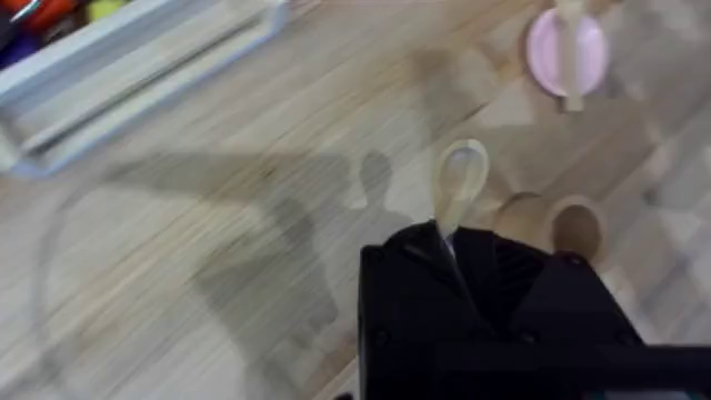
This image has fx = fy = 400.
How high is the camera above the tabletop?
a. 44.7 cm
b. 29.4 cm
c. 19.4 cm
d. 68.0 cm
b.
